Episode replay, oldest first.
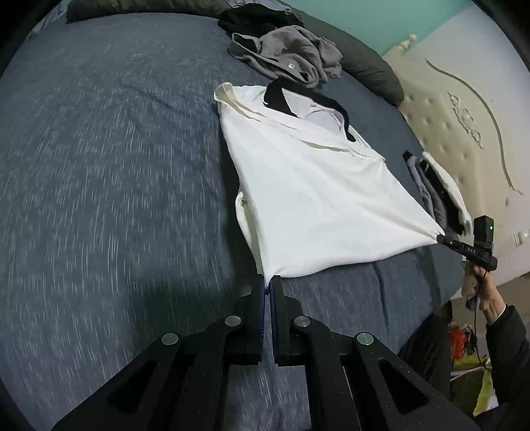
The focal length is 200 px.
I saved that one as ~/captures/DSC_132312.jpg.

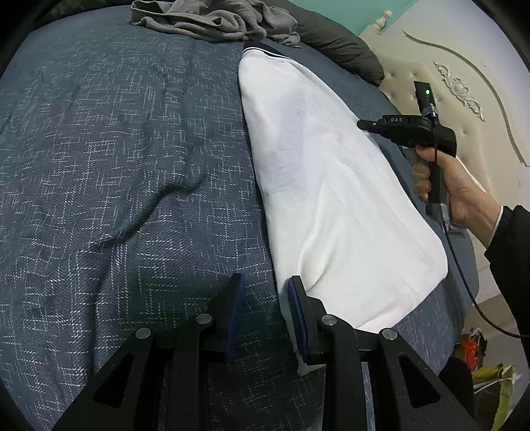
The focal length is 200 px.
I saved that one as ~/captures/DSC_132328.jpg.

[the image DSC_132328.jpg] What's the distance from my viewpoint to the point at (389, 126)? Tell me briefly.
Somewhere near 0.23 meters.
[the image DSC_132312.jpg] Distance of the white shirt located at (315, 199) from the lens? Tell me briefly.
Close to 0.22 meters.
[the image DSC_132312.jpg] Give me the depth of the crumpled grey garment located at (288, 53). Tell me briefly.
It's roughly 0.43 meters from the lens.
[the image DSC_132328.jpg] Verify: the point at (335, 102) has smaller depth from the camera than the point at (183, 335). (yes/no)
No
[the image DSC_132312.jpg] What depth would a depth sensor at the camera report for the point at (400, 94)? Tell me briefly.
I'd say 0.85 meters.
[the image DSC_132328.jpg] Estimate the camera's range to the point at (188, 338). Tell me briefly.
The depth is 0.06 meters.
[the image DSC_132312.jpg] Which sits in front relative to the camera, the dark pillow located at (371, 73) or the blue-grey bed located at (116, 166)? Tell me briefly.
I'd say the blue-grey bed.
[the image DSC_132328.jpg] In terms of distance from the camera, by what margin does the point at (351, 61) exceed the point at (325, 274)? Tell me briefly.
0.53 meters more distance.
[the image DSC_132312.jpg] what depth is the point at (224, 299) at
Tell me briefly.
Maybe 0.19 meters.
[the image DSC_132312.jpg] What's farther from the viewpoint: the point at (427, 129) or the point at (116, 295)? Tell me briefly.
The point at (427, 129), by depth.
